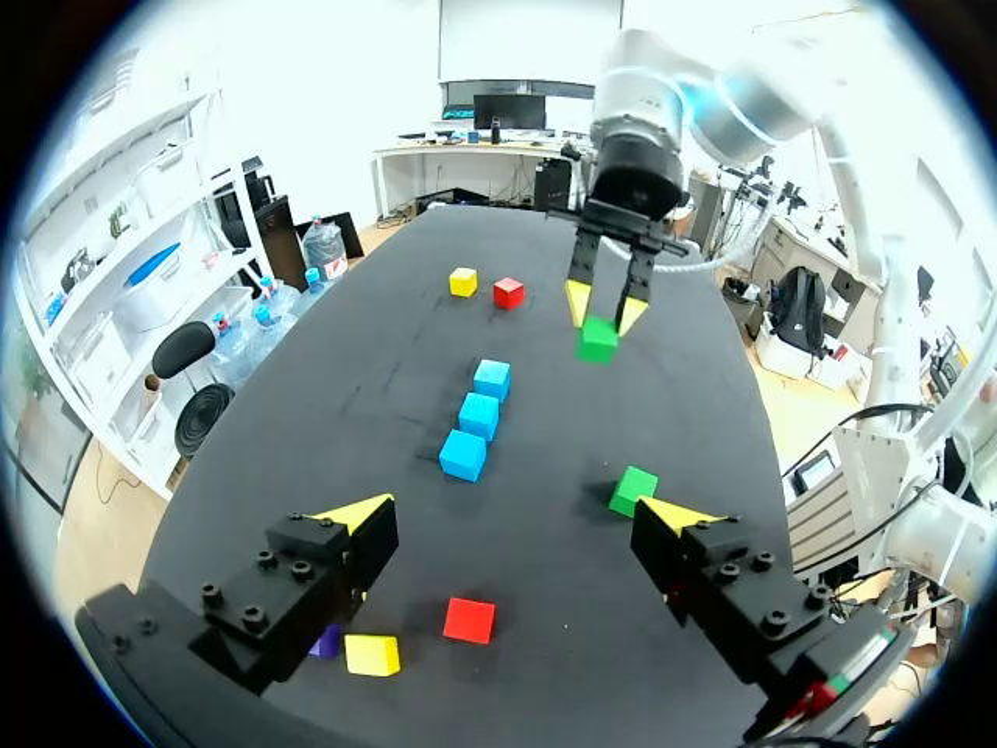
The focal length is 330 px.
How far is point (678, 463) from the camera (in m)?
0.290
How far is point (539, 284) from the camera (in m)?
0.496
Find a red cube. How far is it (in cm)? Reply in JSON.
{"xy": [469, 616], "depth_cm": 17.5}
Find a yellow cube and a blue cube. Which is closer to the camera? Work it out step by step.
Yellow cube: at (461, 279), depth ≈ 44.4 cm
Blue cube: at (493, 377), depth ≈ 32.0 cm
Comparison: 32.0 < 44.4
Closer to the camera: blue cube
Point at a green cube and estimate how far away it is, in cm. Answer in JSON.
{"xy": [639, 483], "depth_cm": 24.5}
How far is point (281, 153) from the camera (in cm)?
137.3
